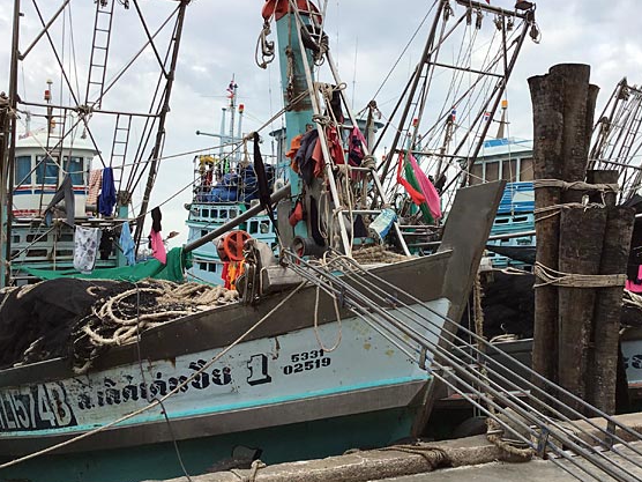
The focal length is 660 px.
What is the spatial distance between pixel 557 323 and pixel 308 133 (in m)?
3.17

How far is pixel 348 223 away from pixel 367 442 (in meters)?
2.11

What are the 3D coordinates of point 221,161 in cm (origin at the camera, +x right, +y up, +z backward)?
(-359, 287, -2371)

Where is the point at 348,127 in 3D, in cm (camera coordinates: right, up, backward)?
(31, 131, -755)

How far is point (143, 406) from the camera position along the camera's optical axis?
6.39 m

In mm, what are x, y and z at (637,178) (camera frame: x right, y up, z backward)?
(8573, 1686, -17498)

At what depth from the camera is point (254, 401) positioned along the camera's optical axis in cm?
591

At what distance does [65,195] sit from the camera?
1177cm

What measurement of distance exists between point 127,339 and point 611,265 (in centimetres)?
438

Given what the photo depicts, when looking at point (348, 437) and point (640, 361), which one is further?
point (640, 361)

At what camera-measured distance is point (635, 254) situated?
1289 cm

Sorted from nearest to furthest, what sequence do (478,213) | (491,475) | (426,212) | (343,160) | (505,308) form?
1. (491,475)
2. (478,213)
3. (343,160)
4. (505,308)
5. (426,212)

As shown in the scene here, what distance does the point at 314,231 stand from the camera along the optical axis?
7.06 m

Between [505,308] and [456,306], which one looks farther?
[505,308]

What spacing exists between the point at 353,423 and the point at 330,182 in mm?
2340

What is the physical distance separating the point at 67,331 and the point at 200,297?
135 centimetres

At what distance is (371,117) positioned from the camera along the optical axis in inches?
425

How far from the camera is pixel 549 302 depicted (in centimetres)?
574

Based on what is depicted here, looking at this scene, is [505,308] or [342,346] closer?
[342,346]

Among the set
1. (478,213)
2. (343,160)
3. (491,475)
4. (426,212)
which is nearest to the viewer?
(491,475)

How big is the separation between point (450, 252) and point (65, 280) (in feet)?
14.5

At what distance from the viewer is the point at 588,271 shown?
546cm

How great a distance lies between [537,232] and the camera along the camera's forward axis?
581cm
